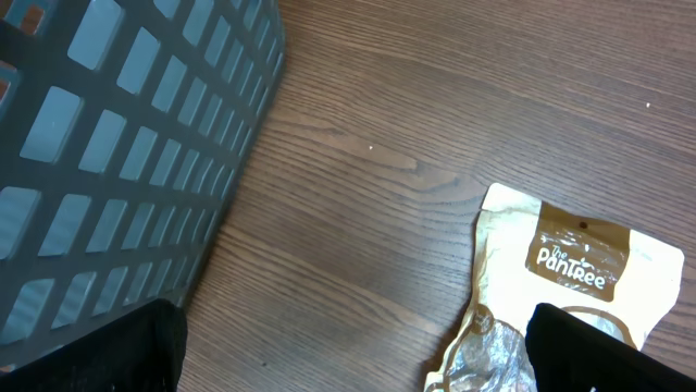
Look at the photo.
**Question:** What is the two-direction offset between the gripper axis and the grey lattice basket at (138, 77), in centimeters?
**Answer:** To center the grey lattice basket at (138, 77) on the tool axis, the gripper moves 9.1 cm left and 5.1 cm up.

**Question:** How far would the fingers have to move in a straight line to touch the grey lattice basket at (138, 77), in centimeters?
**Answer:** Around 13.7 cm to the grey lattice basket at (138, 77).

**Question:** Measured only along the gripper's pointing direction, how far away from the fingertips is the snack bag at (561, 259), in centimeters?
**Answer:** Approx. 15.4 cm.

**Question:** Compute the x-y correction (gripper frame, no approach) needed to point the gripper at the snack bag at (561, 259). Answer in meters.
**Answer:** In the gripper's own frame, pointing the fingers straight at the snack bag at (561, 259) calls for a shift of 0.167 m right and 0.093 m down.

